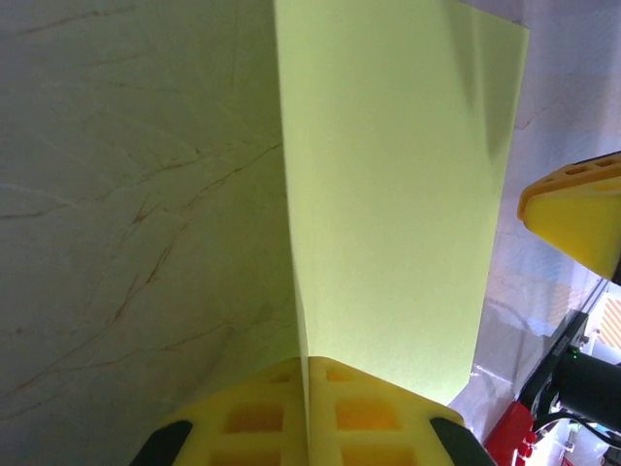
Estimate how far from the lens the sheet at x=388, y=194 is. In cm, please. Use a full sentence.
Measured from the camera, the sheet at x=388, y=194 is 12.4 cm away.

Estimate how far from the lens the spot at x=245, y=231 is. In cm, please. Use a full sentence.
Measured from the camera, the spot at x=245, y=231 is 8.6 cm away.

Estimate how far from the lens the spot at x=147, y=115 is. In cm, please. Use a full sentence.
Measured from the camera, the spot at x=147, y=115 is 6.6 cm away.

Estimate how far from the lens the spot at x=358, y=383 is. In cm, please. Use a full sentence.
Measured from the camera, the spot at x=358, y=383 is 7.6 cm away.

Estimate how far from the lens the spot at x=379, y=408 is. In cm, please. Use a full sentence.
Measured from the camera, the spot at x=379, y=408 is 7.1 cm away.

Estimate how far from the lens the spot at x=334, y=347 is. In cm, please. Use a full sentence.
Measured from the camera, the spot at x=334, y=347 is 12.3 cm away.

